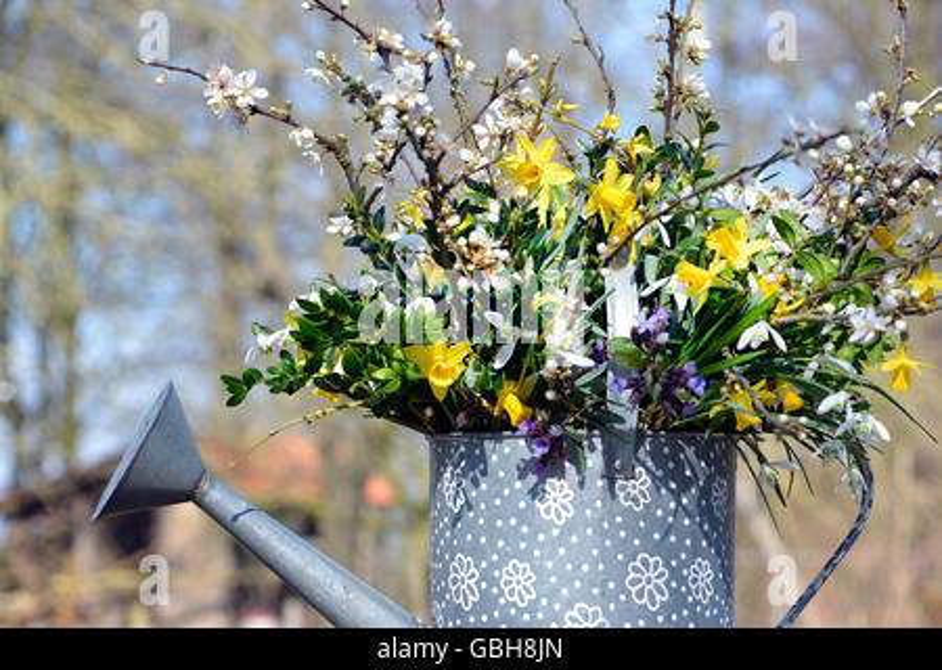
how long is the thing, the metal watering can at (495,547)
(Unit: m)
0.430
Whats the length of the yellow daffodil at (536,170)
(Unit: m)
0.054
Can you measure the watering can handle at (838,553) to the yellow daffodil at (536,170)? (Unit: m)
0.293
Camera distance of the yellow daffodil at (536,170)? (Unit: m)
0.890
